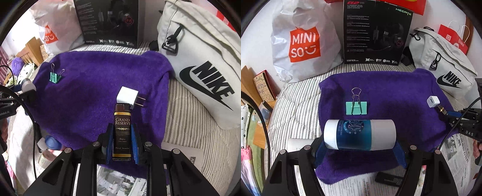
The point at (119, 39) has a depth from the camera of 24.7 cm.
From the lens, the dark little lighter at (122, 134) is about 11.1 cm away.
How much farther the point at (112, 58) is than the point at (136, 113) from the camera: 4.5 cm.
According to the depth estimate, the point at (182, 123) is 14.6 cm from the camera.
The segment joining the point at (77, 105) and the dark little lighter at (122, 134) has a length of 11.3 cm.
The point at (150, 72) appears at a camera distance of 18.0 cm.
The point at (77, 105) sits 17.0 cm from the camera.
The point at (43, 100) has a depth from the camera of 18.2 cm.
